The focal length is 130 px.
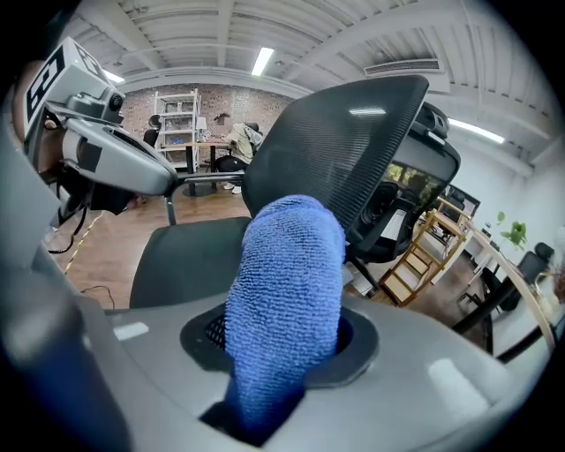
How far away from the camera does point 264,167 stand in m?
0.41

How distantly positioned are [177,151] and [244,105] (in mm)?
2188

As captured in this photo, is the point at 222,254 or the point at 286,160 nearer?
the point at 286,160

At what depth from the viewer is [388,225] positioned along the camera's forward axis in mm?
537

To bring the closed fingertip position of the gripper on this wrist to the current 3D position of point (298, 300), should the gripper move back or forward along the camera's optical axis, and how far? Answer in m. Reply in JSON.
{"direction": "back", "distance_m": 0.055}

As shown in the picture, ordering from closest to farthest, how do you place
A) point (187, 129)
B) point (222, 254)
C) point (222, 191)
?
point (222, 254) → point (222, 191) → point (187, 129)

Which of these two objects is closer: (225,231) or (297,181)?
(297,181)

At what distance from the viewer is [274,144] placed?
38.9 centimetres

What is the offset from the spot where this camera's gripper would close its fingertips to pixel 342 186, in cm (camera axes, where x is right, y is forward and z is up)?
(9.4, 6.3, 10.2)

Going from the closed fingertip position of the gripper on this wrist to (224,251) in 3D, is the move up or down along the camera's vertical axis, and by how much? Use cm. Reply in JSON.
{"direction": "down", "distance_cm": 4.4}

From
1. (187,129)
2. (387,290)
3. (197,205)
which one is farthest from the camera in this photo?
(187,129)

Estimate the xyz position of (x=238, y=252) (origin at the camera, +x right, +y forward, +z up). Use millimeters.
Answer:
(-135, 428, -102)

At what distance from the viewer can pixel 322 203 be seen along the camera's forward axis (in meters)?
0.19

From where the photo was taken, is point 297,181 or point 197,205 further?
point 197,205

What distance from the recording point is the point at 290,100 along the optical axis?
10.563ft

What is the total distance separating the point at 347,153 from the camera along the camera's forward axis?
0.579 ft

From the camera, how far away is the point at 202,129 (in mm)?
1663

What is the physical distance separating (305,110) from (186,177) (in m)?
0.47

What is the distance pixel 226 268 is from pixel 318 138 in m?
0.41

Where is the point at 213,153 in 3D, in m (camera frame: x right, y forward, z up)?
(-1.023, 1.807, 1.075)

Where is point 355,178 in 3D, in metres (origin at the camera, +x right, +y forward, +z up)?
(0.100, 0.156, 0.057)

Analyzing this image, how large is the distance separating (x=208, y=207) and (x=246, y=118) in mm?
3184

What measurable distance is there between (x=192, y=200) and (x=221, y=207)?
484 mm

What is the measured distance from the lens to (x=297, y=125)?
31.9 centimetres

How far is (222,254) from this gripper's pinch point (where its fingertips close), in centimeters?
35.7

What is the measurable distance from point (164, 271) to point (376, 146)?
22.02 inches

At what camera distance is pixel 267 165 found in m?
0.39
